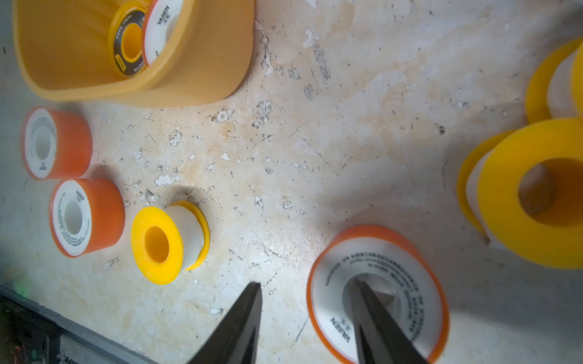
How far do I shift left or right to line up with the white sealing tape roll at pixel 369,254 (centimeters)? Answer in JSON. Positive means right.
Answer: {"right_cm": 3.3}
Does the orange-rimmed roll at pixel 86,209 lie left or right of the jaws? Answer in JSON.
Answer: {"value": "left"}
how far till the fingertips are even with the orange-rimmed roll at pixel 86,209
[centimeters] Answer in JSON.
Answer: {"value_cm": 9.1}
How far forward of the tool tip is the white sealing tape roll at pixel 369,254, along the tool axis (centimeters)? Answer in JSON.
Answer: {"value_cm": 1.0}
